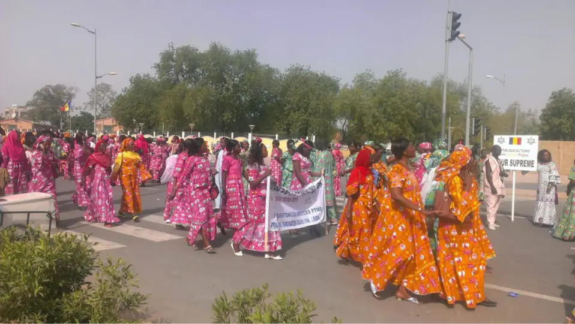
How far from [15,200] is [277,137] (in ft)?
117

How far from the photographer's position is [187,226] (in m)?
9.41

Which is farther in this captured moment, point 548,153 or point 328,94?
point 328,94

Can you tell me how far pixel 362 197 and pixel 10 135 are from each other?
7.39 metres

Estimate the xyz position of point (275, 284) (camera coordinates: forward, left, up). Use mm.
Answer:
(5816, 143, -1505)

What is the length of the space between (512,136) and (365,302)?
26.0 ft

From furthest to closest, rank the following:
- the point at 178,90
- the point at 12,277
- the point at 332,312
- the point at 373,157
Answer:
1. the point at 178,90
2. the point at 373,157
3. the point at 332,312
4. the point at 12,277

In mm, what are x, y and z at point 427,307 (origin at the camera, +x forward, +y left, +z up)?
(5109, -1506, -1567)

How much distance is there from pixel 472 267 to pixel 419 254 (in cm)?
55

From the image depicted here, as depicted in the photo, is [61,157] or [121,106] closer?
[61,157]

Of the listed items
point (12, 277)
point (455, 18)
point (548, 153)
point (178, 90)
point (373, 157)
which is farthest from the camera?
point (178, 90)

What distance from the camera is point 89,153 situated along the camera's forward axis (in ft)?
36.6

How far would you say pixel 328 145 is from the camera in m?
10.5

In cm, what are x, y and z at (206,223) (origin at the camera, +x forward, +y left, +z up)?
(729, 125, -95)

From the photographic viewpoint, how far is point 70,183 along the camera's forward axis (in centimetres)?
1738

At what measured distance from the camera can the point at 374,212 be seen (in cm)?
665

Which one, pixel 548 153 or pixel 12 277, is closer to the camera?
pixel 12 277

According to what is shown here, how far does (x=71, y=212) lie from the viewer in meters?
11.0

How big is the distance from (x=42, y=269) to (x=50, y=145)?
7116 mm

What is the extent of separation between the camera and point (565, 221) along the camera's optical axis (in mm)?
8977

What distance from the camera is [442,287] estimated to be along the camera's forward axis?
513 cm

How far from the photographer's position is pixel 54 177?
32.1 ft

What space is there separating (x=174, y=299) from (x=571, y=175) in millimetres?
7610
